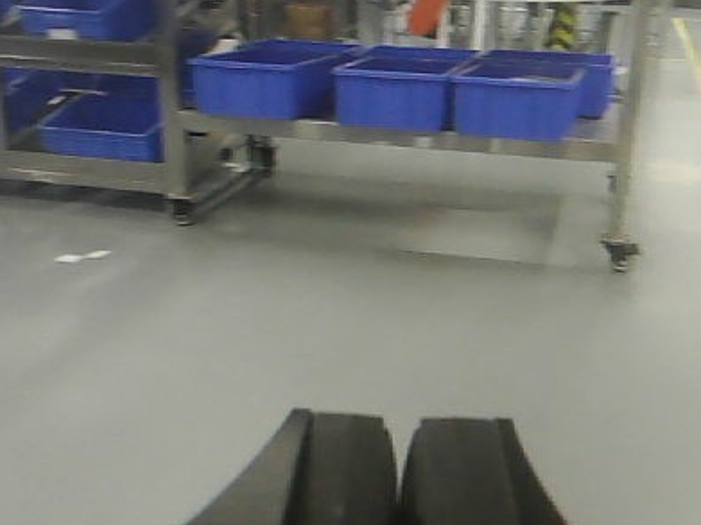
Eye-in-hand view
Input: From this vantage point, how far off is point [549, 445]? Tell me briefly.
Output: From the viewpoint of this photo, point [549, 445] is 71.9 in away.
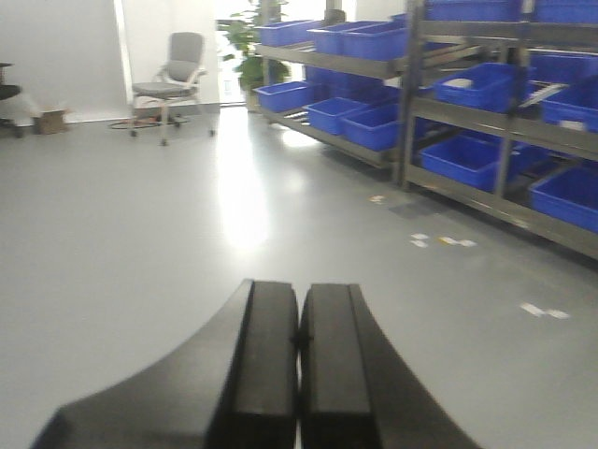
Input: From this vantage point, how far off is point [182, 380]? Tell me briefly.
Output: From the viewpoint of this photo, point [182, 380] is 3.0 in away.
